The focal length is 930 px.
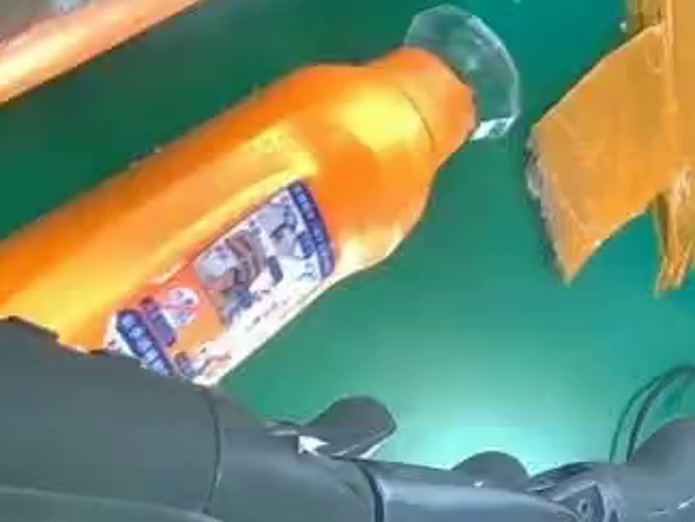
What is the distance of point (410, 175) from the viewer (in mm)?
381

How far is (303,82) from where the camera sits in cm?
36.5

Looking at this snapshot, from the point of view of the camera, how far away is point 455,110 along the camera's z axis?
0.40 m

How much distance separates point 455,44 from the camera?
415 mm

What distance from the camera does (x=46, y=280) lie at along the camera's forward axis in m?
0.31

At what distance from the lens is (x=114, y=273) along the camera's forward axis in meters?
0.32
